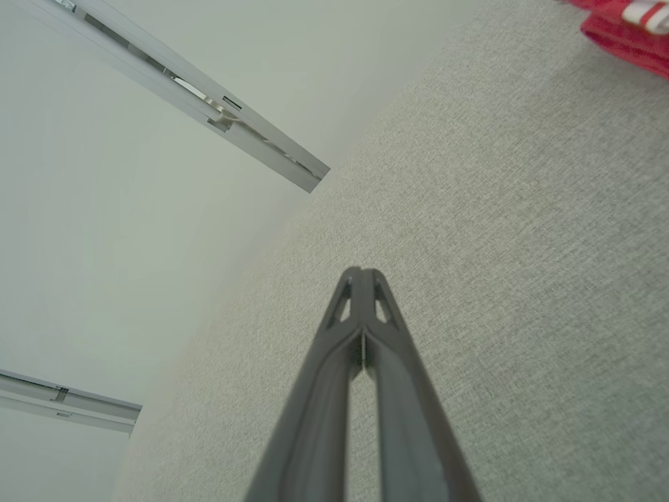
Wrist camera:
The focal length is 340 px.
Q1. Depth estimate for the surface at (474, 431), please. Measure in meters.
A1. 0.141 meters

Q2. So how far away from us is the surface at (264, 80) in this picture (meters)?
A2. 0.631 meters

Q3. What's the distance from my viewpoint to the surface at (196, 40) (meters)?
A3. 0.581 meters

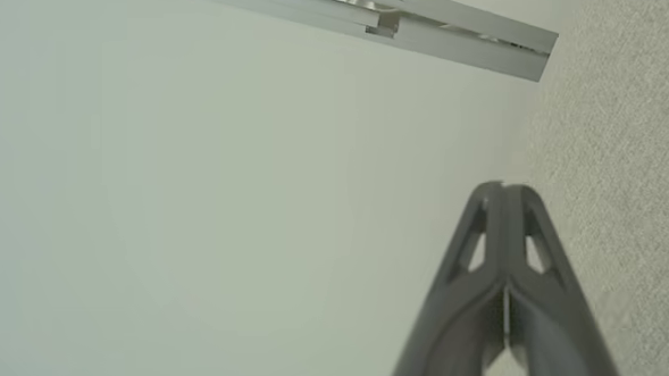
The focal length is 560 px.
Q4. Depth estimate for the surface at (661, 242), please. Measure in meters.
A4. 0.202 meters

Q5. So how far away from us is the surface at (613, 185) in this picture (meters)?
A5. 0.247 meters

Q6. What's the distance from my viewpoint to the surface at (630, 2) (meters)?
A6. 0.262 meters

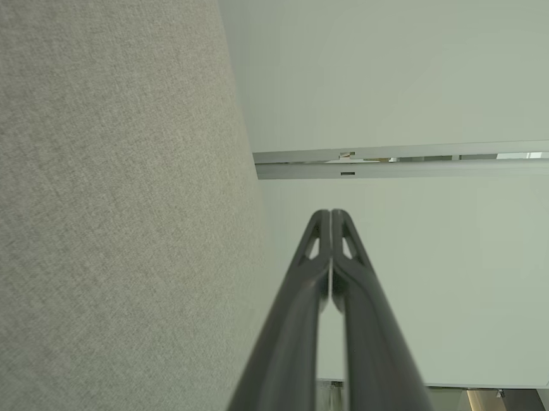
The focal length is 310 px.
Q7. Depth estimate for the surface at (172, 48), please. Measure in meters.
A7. 0.262 meters

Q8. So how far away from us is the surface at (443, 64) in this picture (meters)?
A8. 0.557 meters

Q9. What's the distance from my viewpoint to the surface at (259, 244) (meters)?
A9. 0.446 meters

